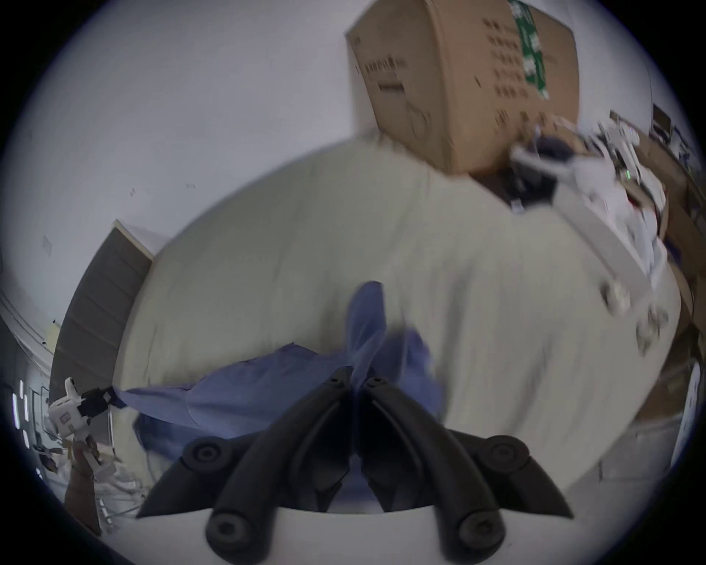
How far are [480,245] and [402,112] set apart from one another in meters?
0.491

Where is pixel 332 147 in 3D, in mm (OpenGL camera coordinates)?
(-85, 567, -757)

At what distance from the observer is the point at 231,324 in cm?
35.0

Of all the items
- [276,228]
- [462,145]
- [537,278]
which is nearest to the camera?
[537,278]

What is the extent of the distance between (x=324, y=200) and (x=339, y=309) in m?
0.318

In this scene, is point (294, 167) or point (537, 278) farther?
point (294, 167)

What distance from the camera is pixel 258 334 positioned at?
0.319 metres

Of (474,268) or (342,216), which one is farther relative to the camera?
(342,216)

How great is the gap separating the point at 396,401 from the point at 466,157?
526mm

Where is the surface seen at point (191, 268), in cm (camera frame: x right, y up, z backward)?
(-53.0, 4.6, -55.1)

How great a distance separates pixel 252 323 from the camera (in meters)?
0.335

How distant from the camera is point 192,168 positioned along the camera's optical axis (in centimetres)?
70.1

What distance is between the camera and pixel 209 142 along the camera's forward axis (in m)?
0.646

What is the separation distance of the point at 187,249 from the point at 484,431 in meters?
0.994

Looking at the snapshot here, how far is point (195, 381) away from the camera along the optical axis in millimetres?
298

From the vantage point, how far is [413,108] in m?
0.405

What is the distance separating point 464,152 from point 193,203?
119.1cm

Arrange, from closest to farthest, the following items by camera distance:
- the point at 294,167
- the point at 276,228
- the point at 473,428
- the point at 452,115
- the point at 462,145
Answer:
the point at 473,428 → the point at 452,115 → the point at 462,145 → the point at 276,228 → the point at 294,167

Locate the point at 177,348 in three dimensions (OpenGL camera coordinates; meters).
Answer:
(-0.416, -0.156, -0.366)

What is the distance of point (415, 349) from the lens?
23.4 centimetres

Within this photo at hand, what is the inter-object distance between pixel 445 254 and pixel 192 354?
524mm

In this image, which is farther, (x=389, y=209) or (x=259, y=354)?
(x=389, y=209)

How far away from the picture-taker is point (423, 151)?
489 millimetres
